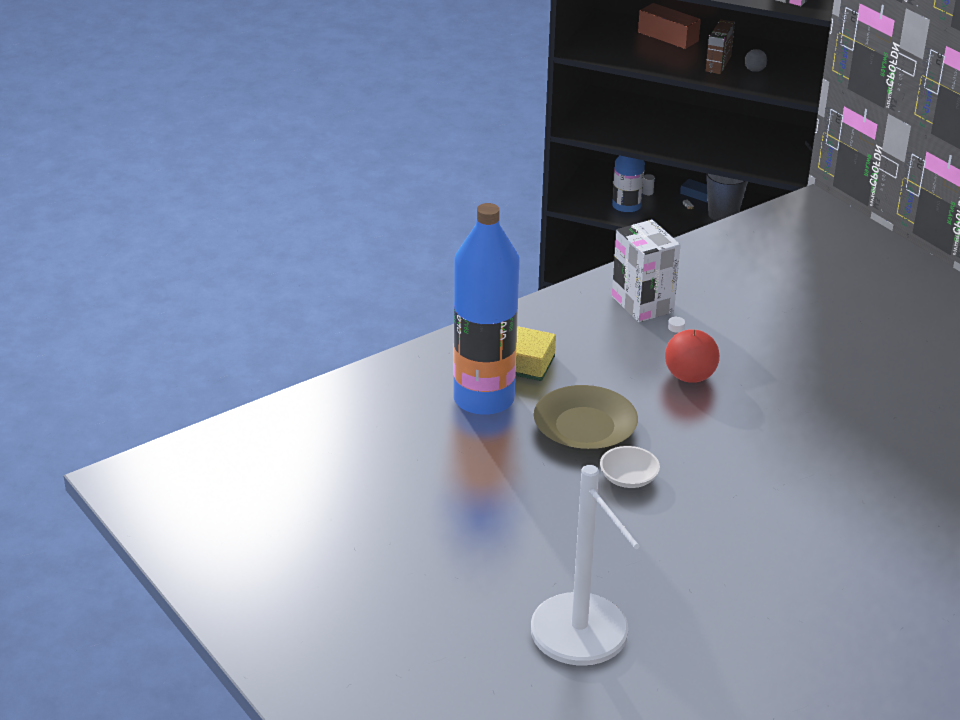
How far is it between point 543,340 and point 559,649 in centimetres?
60.2

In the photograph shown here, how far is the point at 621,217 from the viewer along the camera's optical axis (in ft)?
12.071

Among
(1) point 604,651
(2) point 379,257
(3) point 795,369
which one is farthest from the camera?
(2) point 379,257

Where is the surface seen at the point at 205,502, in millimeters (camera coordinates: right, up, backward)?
(-362, -188, -2364)

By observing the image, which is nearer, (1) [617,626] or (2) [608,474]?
(1) [617,626]

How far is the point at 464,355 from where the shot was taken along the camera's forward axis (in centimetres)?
248.2

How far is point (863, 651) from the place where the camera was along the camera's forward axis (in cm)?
216.1

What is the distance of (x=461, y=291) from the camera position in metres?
2.426

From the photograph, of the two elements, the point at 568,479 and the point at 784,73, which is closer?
the point at 568,479

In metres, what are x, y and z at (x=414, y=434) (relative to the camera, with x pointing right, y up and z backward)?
(-0.091, -0.103, -2.489)

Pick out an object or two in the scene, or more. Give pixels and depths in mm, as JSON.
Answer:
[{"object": "bottle", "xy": [485, 317], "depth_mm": 2431}, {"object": "box", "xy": [645, 270], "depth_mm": 2667}]

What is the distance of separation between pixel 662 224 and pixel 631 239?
3.262ft

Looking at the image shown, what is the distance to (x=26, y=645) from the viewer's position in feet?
10.366

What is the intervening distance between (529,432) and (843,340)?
1.743 feet

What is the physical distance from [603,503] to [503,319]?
511 millimetres

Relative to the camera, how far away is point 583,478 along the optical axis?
2030mm

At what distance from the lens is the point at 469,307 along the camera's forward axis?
243.0 centimetres

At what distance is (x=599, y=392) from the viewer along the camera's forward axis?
2.548 m
